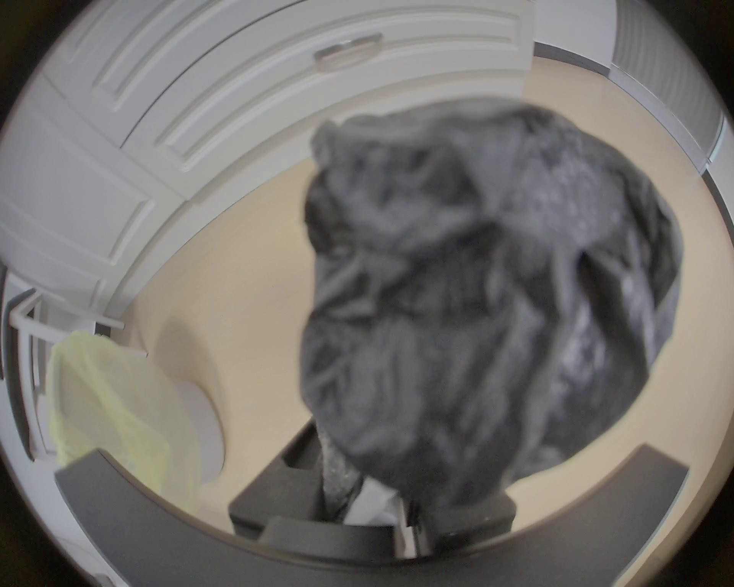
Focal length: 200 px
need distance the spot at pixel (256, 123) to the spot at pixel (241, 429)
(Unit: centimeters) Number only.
45.7
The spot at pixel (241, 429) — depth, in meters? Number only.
0.206
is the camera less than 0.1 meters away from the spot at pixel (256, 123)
no
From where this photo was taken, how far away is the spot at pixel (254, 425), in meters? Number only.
0.203
